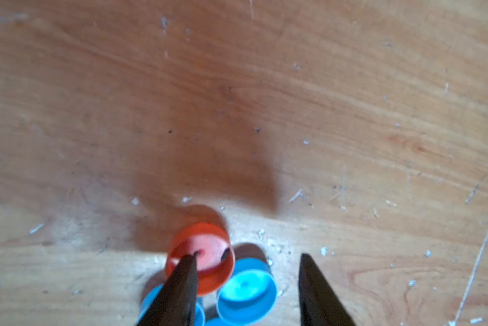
<question>how far should the hand go to the side and up or down to be in front of the orange cap at pixel (202, 239)
Answer in a sentence.</question>
<answer>To line the gripper up with the orange cap at pixel (202, 239), it should move 1.7 cm to the left and 0.7 cm up.</answer>
<question>What left/right and up/down correction puts the blue cap at pixel (249, 292) dead ahead of the jaws? Answer in a sentence.</question>
<answer>To line the gripper up with the blue cap at pixel (249, 292), it should move 0.2 cm to the right and 2.3 cm down.</answer>
